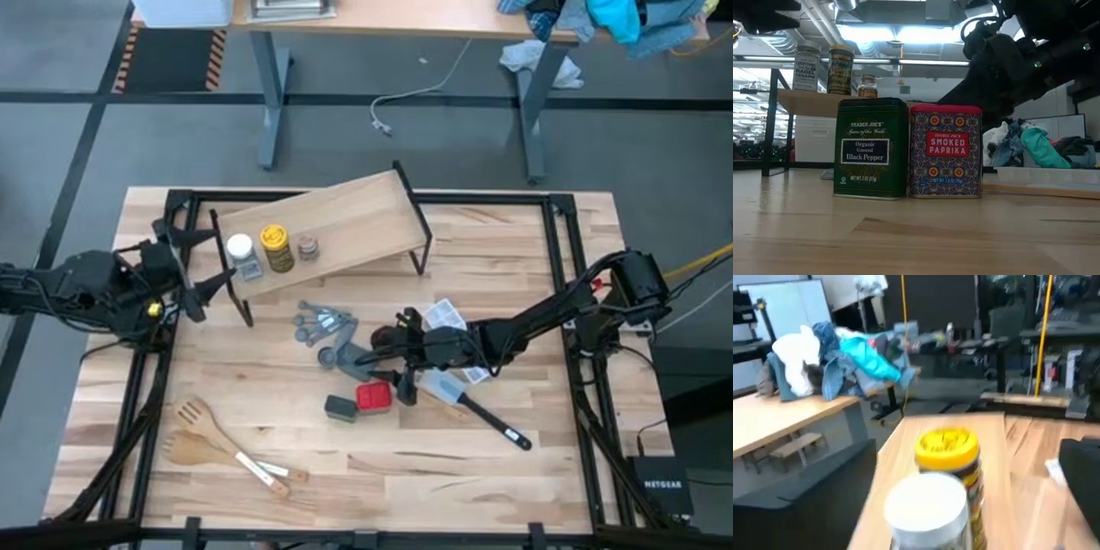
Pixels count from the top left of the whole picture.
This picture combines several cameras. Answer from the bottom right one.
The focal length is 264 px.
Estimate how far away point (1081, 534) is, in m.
0.42
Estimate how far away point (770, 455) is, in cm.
271.1
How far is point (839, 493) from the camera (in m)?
0.08
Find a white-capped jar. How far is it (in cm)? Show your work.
Position in the image: (926, 509)
Opposite edges: (884, 511), (969, 511)
Size in pixels = 969 - 884 = 85 px
Physical size ~ 4.6 cm
Depth = focal length * physical size / size in pixels = 264 * 4.6 / 85 = 14.3 cm
